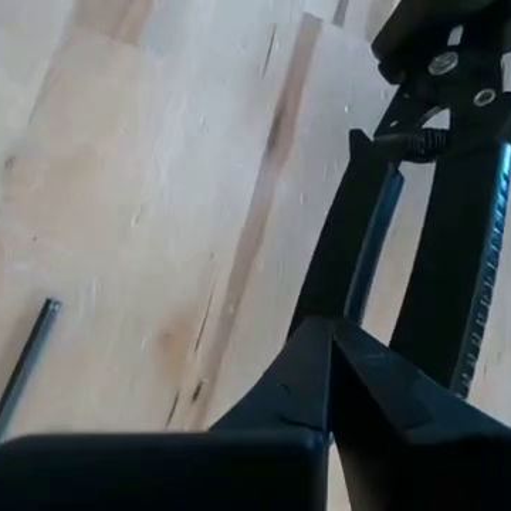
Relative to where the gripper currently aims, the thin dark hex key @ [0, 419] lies 10.8 centimeters to the left and 5.2 centimeters down.
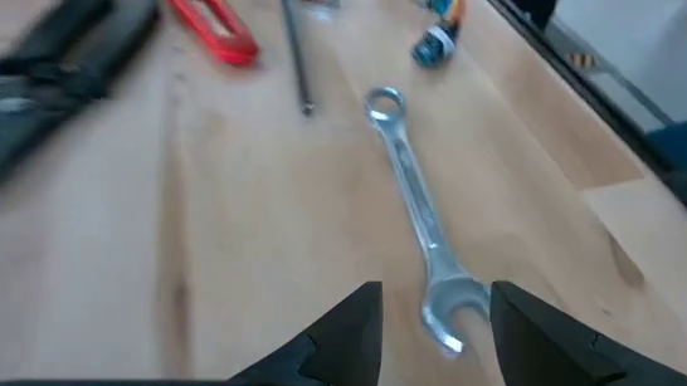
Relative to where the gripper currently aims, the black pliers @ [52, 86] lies 17.2 centimeters to the left and 5.4 centimeters up.
